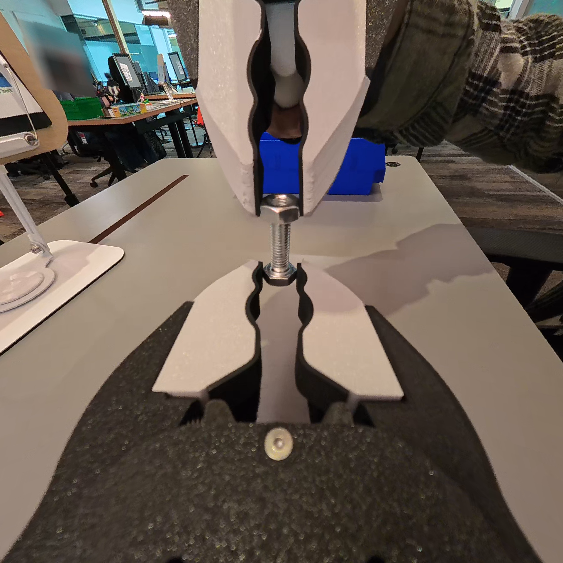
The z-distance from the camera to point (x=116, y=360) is 0.227 metres.
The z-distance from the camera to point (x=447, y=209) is 0.404 metres.
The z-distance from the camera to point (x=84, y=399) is 0.201 metres.
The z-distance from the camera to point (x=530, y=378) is 0.191 metres.
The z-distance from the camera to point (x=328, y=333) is 0.082 metres.
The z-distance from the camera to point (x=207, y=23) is 0.095 metres.
